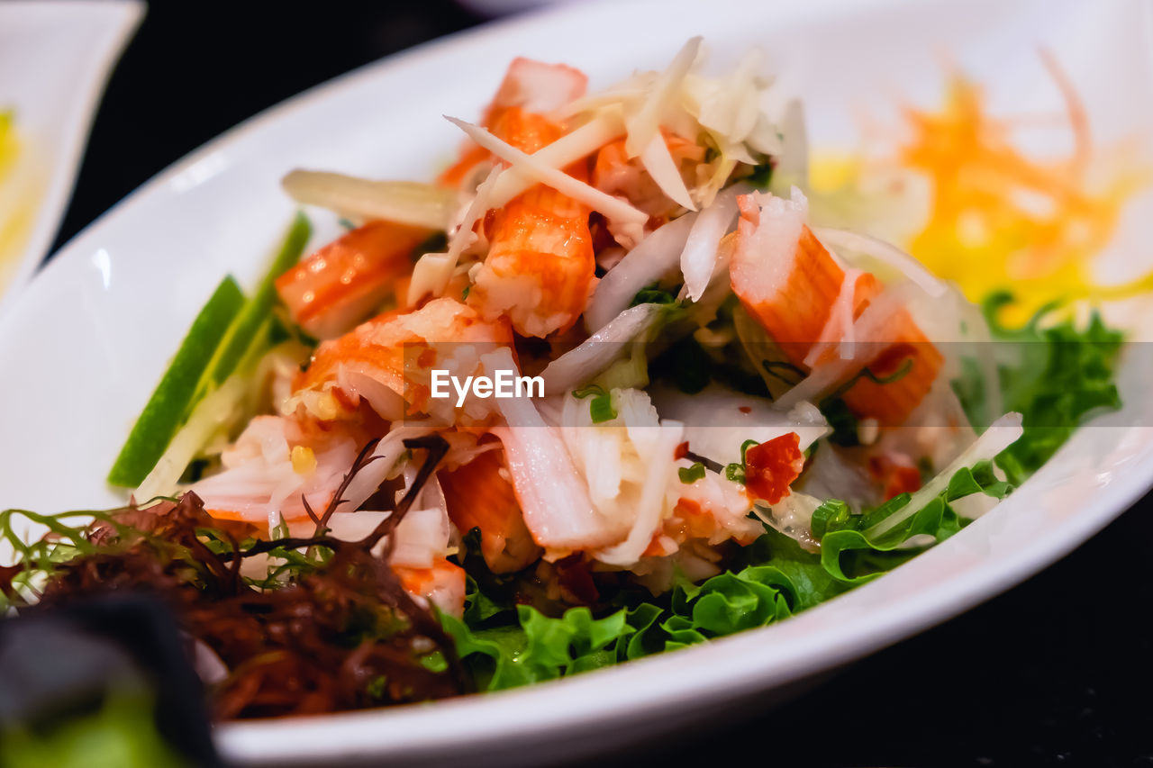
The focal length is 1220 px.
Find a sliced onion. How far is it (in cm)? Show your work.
Position in the image: (558, 180)
Opposite edges: (445, 118), (643, 226)
Span in pixels = √((643 - 445)² + (226 - 118)²) = 226 px
Actual span ≈ 3.5 cm
Depth = focal length × actual span / span in pixels = 1220 × 3.5 / 226 = 18.9 cm
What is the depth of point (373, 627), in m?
0.163
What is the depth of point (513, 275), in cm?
18.0
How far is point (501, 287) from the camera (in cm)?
18.1
